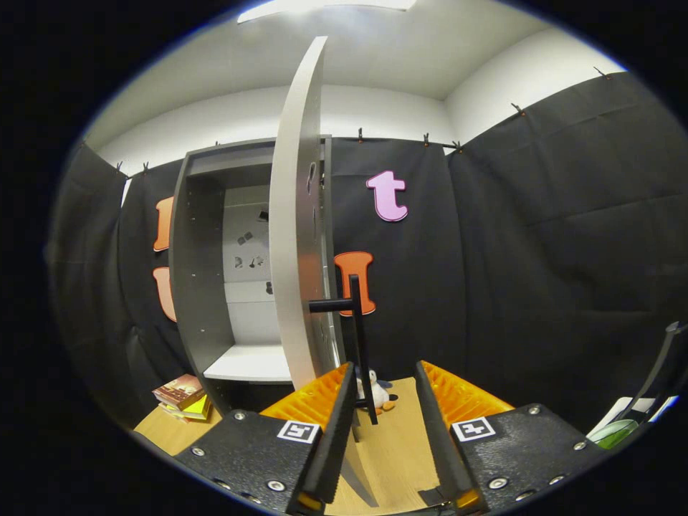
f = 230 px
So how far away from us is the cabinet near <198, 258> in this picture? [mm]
Roughly 541 mm from the viewpoint.

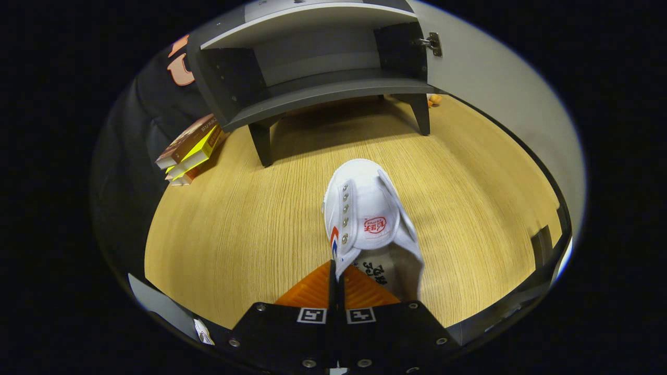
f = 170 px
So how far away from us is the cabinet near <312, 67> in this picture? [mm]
Roughly 348 mm from the viewpoint.

